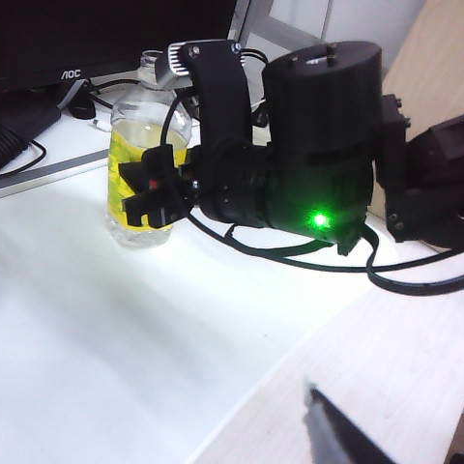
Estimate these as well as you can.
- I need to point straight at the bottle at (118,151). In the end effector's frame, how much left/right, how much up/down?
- Move the gripper 4.2 cm to the left and 3.2 cm down.
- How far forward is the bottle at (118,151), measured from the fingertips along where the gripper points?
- The bottle at (118,151) is 27.0 cm ahead.
